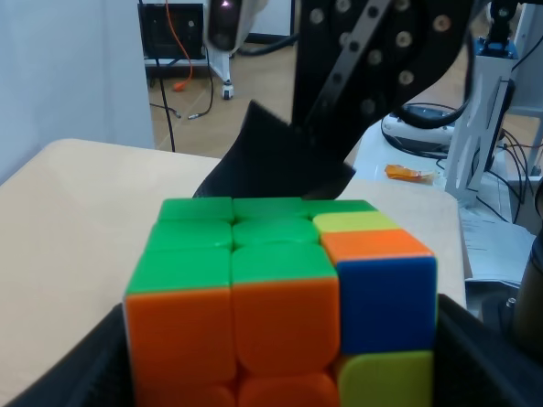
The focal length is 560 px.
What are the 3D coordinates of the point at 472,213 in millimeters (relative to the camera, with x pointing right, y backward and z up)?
(363, -1018, -18)

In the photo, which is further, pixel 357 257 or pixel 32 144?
pixel 32 144

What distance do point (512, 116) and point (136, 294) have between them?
1.425 m

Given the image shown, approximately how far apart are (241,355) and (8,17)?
2.641 ft

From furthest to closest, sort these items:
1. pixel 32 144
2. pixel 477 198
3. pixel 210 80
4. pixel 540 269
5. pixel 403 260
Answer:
pixel 210 80 > pixel 477 198 > pixel 32 144 > pixel 540 269 > pixel 403 260

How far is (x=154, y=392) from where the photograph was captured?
0.093 meters

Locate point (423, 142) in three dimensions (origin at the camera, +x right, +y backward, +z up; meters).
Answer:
(0.333, -1.233, 0.134)

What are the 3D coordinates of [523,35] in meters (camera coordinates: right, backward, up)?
(0.518, -1.171, 0.347)

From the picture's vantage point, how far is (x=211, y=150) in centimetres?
232.6

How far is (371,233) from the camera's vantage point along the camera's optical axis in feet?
0.359

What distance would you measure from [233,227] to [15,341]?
1.593ft

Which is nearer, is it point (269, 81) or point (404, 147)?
point (404, 147)

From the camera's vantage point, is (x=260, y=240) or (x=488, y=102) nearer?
(x=260, y=240)

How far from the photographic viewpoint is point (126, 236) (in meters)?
0.659

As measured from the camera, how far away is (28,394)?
82 mm

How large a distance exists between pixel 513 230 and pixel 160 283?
3.170 ft

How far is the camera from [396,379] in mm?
99

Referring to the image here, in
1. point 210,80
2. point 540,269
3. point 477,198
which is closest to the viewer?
point 540,269

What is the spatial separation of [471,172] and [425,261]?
100.2 centimetres

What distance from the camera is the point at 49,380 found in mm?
86

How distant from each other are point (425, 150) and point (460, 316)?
1.155m

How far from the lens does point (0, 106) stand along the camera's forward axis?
0.760 meters

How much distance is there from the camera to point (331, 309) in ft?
0.304
